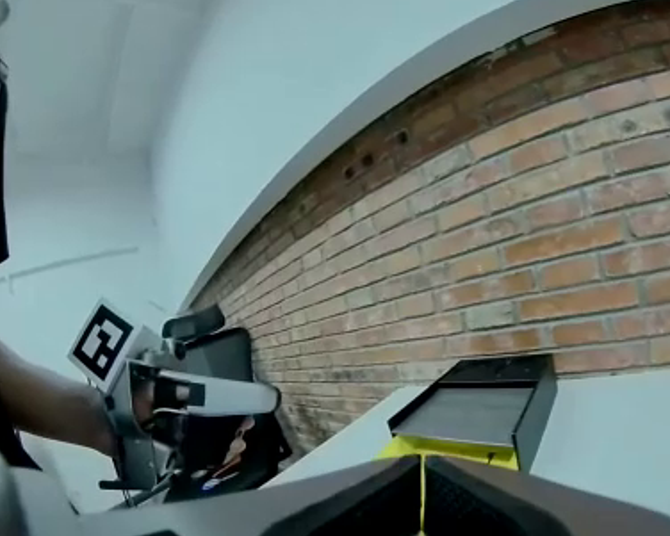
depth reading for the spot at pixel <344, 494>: 2.6 inches
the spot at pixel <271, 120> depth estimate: 31.7 inches
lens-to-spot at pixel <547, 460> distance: 8.1 inches
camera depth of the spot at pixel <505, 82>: 16.9 inches
